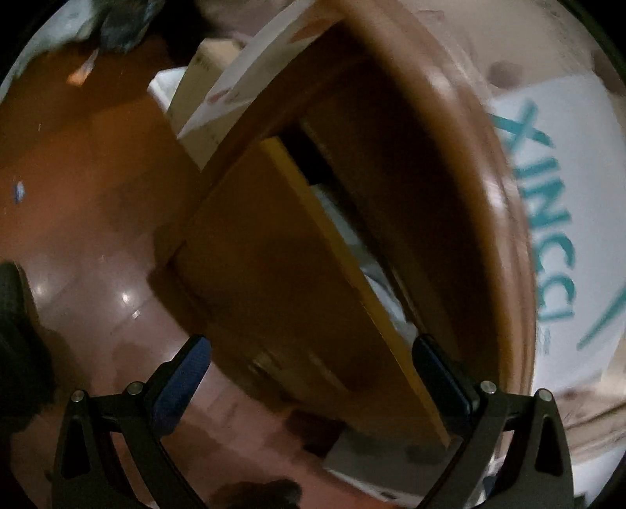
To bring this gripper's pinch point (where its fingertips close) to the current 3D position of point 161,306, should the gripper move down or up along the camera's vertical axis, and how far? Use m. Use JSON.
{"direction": "down", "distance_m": 0.040}

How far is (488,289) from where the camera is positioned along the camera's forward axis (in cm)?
8.8

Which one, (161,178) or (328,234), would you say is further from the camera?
(161,178)

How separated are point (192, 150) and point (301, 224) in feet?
1.565

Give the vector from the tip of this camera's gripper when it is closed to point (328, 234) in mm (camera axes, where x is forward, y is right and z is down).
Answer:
(1, 9, -52)

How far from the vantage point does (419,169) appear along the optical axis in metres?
0.093

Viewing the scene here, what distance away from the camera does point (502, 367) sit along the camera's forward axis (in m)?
0.098

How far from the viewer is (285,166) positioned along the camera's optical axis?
0.390 ft

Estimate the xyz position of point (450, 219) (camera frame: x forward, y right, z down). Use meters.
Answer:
(0.095, 0.063, -0.021)

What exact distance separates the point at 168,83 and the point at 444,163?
67.6 centimetres

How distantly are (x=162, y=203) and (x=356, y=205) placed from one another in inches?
17.30

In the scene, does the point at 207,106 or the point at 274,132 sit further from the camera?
the point at 207,106

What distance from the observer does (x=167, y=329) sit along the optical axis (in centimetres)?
37.2

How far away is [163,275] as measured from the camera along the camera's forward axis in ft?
1.280

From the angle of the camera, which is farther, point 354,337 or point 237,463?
point 237,463

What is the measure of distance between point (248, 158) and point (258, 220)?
4.4 centimetres

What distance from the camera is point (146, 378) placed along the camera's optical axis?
1.048ft

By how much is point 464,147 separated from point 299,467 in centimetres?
69.3

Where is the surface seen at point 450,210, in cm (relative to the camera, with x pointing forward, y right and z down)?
(9.3, 6.2, -2.5)

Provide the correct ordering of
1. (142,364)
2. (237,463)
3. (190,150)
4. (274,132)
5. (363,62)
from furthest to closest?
1. (190,150)
2. (237,463)
3. (142,364)
4. (274,132)
5. (363,62)

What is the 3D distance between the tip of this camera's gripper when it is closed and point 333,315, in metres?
0.043

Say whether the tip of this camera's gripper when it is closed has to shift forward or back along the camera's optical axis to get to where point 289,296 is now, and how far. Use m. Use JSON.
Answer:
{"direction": "forward", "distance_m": 0.061}

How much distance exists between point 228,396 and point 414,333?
1.346ft

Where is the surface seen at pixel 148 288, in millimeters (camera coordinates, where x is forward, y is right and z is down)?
(364, -298, 41)

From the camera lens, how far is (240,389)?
43.6cm

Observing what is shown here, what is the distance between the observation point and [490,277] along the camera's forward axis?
82 mm

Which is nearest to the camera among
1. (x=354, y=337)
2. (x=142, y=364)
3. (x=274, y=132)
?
(x=274, y=132)
